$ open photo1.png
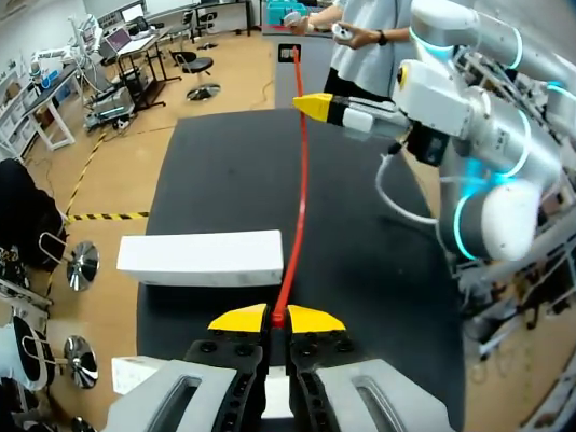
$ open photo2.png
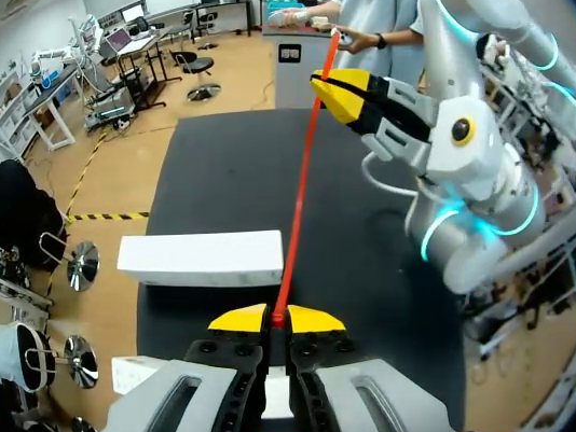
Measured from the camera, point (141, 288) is 38.4cm away.
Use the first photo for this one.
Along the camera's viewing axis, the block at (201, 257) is 31.8cm out.
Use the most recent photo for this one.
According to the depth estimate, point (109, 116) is 173.5cm from the camera.
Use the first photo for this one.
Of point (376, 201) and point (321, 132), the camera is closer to point (376, 201).
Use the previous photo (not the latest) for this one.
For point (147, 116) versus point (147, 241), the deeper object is point (147, 116).
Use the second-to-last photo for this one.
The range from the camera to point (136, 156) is 160.1cm.
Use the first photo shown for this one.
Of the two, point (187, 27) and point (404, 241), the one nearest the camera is point (404, 241).
